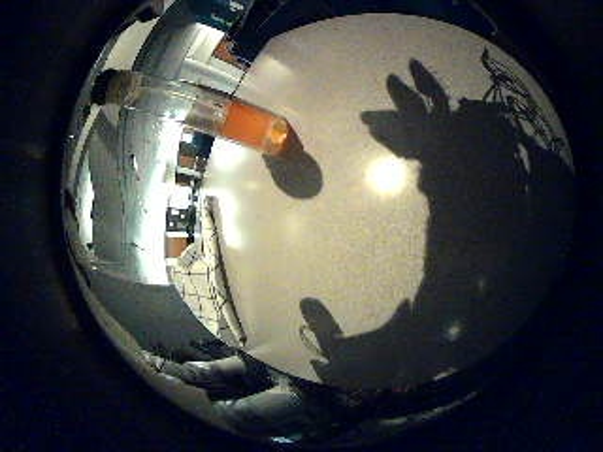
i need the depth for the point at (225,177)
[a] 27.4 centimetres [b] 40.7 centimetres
a

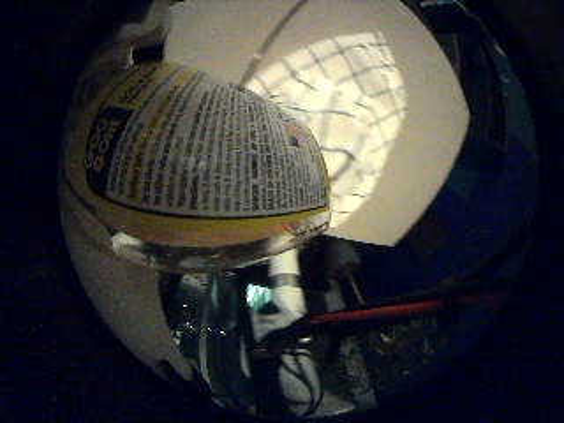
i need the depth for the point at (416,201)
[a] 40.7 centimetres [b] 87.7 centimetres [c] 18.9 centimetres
a

